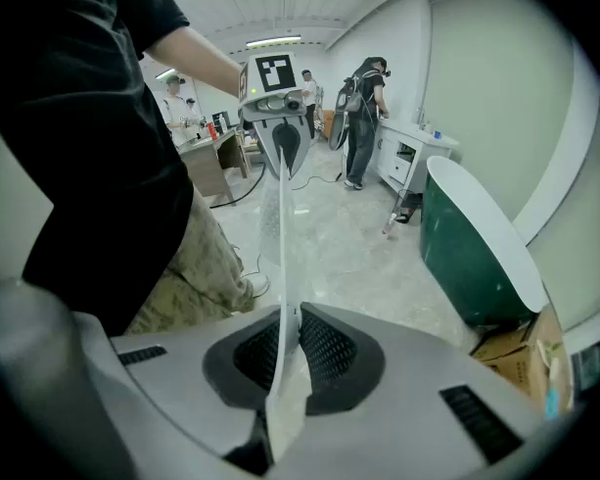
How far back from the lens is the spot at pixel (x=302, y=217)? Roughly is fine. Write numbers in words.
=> Fifty-six inches
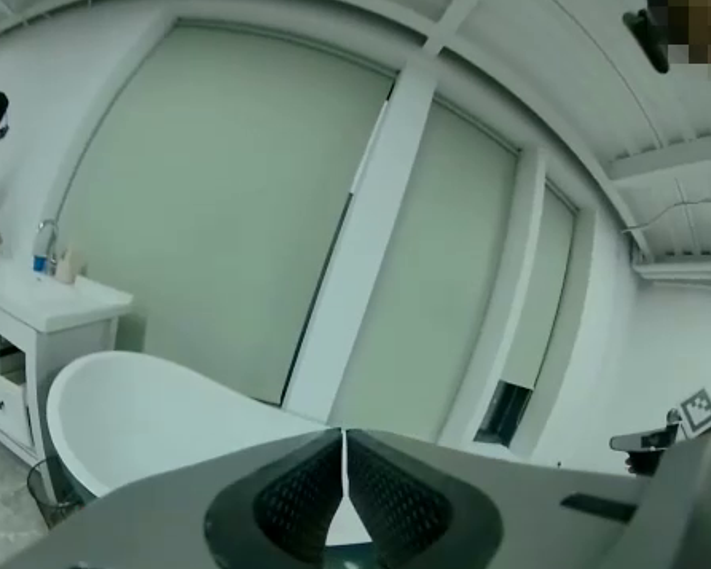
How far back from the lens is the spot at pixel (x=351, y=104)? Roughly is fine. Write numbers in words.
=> Forty-seven inches
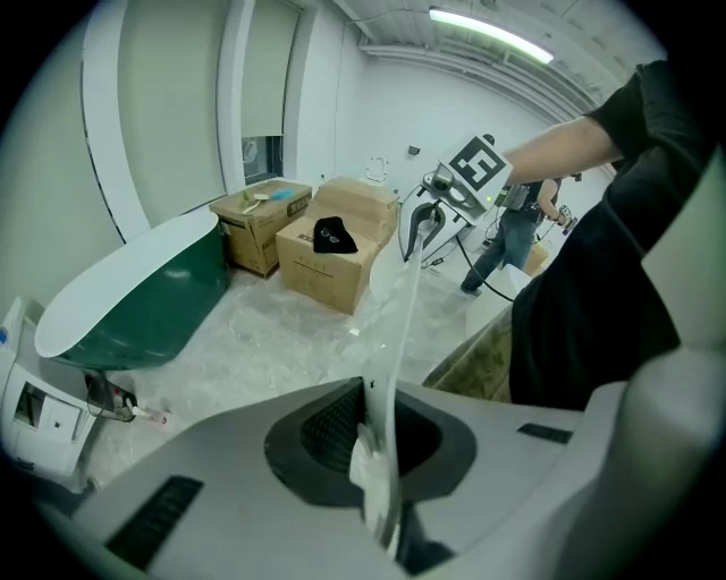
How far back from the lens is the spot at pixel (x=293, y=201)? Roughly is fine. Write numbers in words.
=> Forty-seven inches
